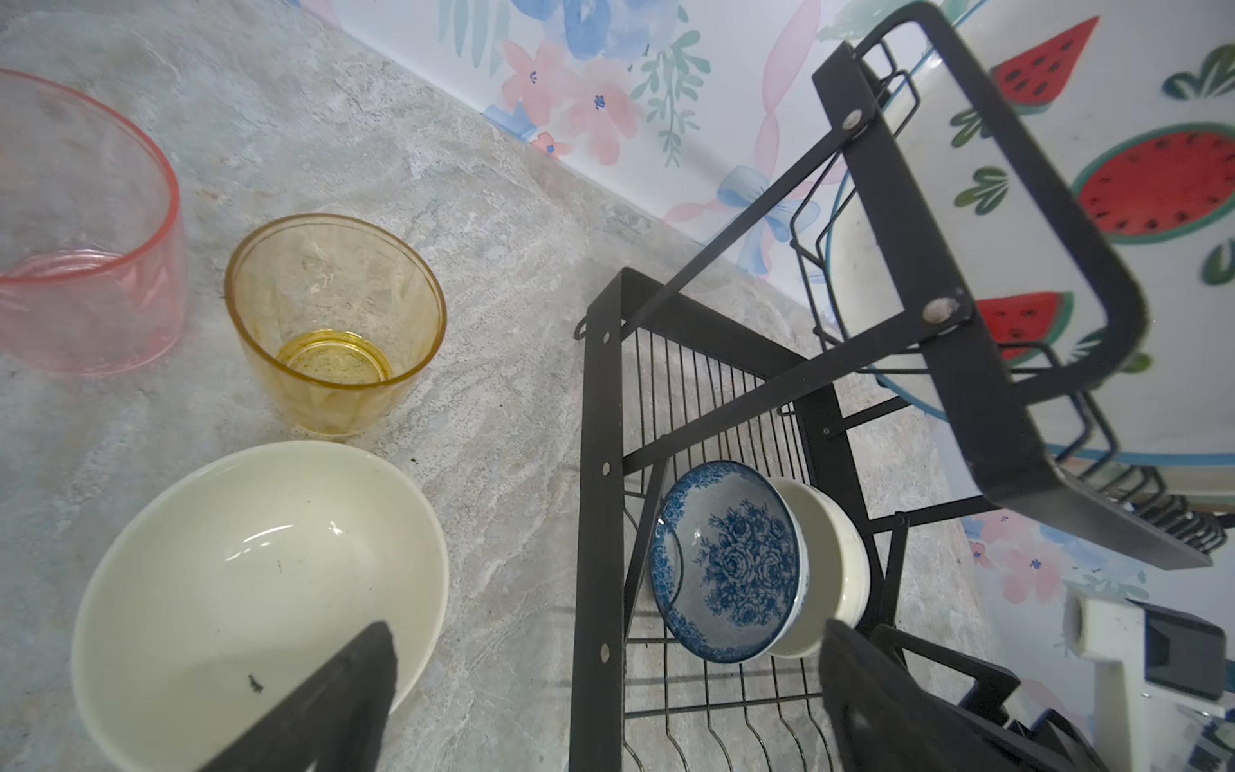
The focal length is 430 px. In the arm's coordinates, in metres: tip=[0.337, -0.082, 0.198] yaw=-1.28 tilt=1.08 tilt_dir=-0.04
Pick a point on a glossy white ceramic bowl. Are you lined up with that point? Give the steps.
Glossy white ceramic bowl: pixel (293, 545)
Going straight down, the gripper lands at: (417, 656)
Gap right in the picture ≈ -0.069 m
Gap up in the picture ≈ 0.047 m
Picture right, in the arm's axes = (cos(yaw), sin(yaw)) = (cos(-1.28), sin(-1.28)) = (0.287, -0.958)
Picture up, in the arm's axes = (-sin(yaw), cos(yaw)) = (0.958, 0.287)
Move = gap right × picture right + gap up × picture up = -0.069 × (0.287, -0.958) + 0.047 × (0.958, 0.287) = (0.025, 0.080) m
New position = tip + move = (0.337, -0.082) + (0.025, 0.080) = (0.362, -0.002) m
Distance to move = √(0.025² + 0.080²) = 0.084 m
Lined up (within 0.02 m)? 0.084 ≥ 0.02, so no
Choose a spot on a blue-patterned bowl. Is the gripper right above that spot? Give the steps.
Blue-patterned bowl: pixel (731, 574)
Going straight down, the gripper lands at: (417, 656)
Gap right in the picture ≈ 0.192 m
Gap up in the picture ≈ 0.047 m
Picture right, in the arm's axes = (cos(yaw), sin(yaw)) = (cos(-1.28), sin(-1.28)) = (0.287, -0.958)
Picture up, in the arm's axes = (-sin(yaw), cos(yaw)) = (0.958, 0.287)
Move = gap right × picture right + gap up × picture up = 0.192 × (0.287, -0.958) + 0.047 × (0.958, 0.287) = (0.100, -0.170) m
New position = tip + move = (0.337, -0.082) + (0.100, -0.170) = (0.437, -0.252) m
Distance to move = √(0.100² + (-0.170)²) = 0.197 m
Lined up (within 0.02 m)? 0.197 ≥ 0.02, so no
